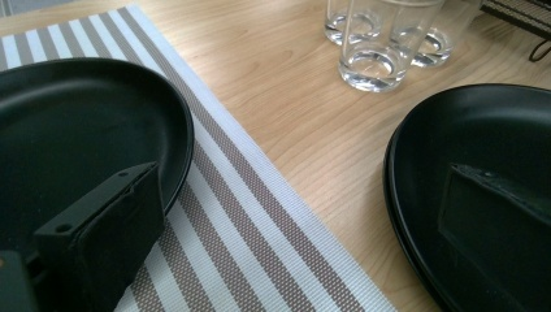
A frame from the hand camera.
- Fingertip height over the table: 3.2 inches
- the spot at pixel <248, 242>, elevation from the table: 0.0 inches
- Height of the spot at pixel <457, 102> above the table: 1.3 inches
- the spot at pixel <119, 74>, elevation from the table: 0.9 inches
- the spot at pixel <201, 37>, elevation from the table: 0.0 inches
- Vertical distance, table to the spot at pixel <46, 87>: 0.7 inches
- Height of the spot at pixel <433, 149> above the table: 0.8 inches
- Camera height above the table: 6.9 inches
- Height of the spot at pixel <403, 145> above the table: 1.4 inches
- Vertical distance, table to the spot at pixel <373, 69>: 0.9 inches
